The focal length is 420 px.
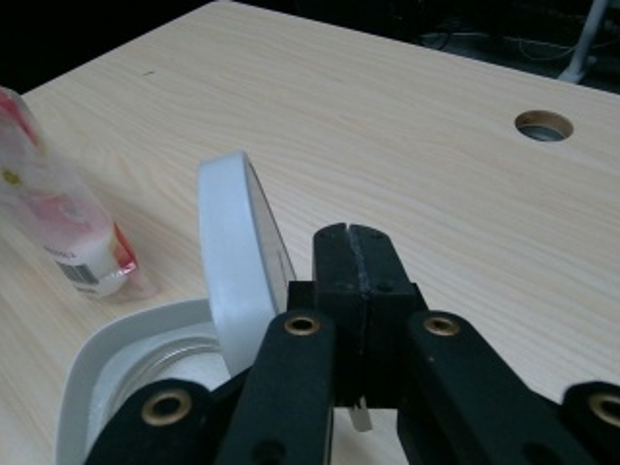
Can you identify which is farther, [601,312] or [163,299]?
[163,299]

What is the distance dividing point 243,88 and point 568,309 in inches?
15.30

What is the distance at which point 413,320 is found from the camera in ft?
0.25

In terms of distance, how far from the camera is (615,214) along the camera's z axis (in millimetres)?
307

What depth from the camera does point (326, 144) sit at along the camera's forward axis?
0.40m

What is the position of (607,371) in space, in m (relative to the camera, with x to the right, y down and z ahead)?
(0.167, 0.078, 0.235)

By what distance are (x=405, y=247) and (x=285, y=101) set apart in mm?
232

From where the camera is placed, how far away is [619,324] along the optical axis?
252 millimetres

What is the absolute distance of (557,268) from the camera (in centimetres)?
28.2

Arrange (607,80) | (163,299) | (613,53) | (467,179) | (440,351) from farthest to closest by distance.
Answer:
(613,53) → (607,80) → (467,179) → (163,299) → (440,351)

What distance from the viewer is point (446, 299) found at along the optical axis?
276 millimetres

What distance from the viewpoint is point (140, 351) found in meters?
0.18

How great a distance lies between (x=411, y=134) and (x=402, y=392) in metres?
0.34

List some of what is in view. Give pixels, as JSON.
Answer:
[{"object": "raised lid", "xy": [235, 252]}]

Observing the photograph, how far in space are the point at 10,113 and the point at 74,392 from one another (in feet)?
0.41

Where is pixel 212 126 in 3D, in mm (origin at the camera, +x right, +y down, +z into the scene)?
(-102, -110, 437)

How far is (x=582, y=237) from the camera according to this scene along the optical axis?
0.973ft

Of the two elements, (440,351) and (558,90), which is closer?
(440,351)
